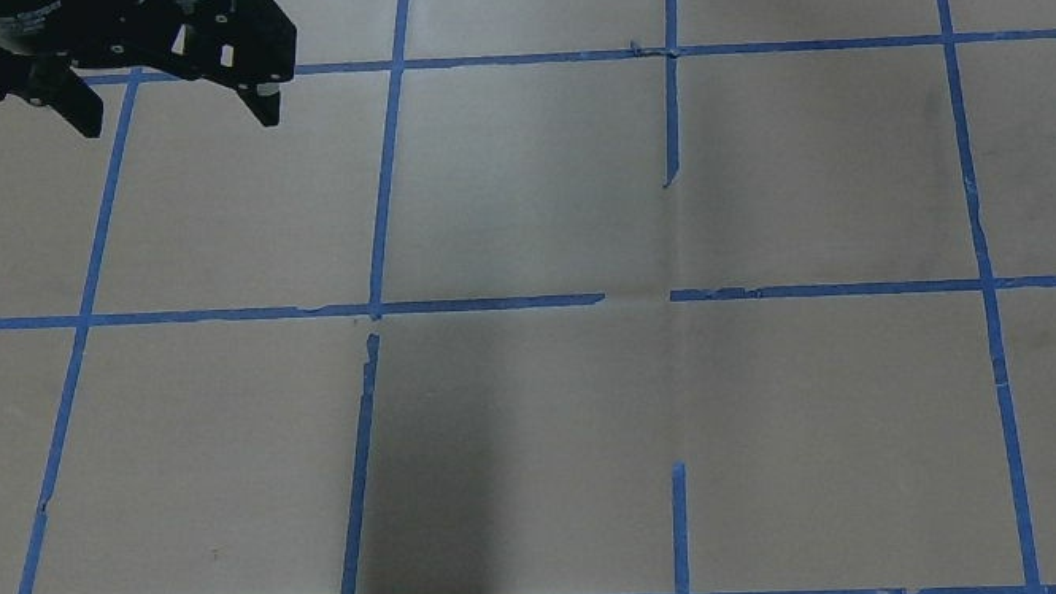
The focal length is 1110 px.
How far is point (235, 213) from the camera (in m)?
0.939
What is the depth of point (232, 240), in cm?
93.4
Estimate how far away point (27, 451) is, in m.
0.862
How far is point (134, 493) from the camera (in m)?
0.838
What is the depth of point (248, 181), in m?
0.950
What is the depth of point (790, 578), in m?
0.789
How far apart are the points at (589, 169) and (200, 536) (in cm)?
42.0
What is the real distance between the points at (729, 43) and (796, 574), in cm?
46.8
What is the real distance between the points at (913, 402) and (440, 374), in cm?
36.4
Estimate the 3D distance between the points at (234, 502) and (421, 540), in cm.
14.9
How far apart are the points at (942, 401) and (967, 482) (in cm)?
6.4
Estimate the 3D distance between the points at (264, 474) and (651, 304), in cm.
32.3
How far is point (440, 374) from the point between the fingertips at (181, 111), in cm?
34.7
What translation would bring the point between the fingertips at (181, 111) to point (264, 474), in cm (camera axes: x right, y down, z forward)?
-5.4, 22.4, 27.5
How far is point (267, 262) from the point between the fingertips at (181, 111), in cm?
36.4
